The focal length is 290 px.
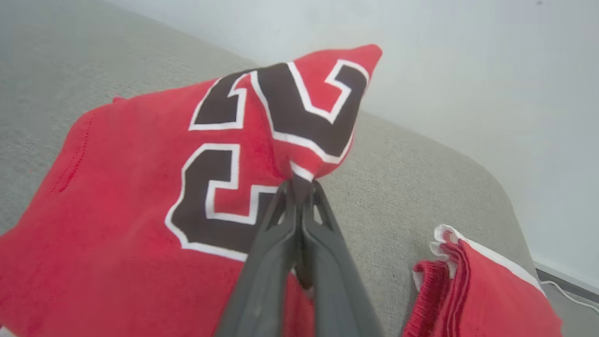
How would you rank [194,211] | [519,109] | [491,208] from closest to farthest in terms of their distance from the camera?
[194,211] < [491,208] < [519,109]

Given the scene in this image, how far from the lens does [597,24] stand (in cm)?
36.6

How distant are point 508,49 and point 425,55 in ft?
0.404

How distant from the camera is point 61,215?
15.5cm

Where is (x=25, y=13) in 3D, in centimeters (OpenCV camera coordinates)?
(-30.8, -17.5, 30.9)

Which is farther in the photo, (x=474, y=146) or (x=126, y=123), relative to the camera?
(x=474, y=146)

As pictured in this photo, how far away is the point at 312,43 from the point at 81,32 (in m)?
0.333

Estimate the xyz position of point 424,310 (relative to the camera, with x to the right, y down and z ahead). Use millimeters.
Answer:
(94, 107, 213)

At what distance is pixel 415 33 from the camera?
44.3 cm

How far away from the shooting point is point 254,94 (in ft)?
0.351

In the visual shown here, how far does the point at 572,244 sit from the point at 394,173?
645 millimetres

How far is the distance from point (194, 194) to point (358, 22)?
0.445 m

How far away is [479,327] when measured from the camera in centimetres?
17.8

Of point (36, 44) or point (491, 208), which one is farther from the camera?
point (491, 208)

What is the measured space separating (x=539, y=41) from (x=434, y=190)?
309mm

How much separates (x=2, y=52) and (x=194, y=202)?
0.303 m

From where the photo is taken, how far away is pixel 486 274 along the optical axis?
198 mm

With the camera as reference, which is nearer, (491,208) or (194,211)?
(194,211)

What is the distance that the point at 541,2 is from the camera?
37.0 centimetres

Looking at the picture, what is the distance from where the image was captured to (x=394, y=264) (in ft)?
0.804

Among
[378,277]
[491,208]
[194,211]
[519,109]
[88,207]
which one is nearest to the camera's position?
[194,211]

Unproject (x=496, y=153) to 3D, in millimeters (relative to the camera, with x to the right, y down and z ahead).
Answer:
(389, -30, 542)

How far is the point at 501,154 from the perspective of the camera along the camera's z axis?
21.28 inches
